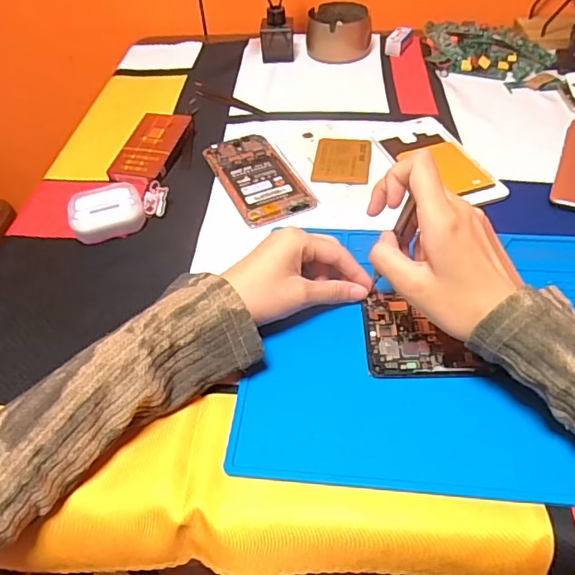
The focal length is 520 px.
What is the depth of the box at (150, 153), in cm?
55.4
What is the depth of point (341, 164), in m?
0.52
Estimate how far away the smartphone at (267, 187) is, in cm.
52.2
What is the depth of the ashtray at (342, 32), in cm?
70.9
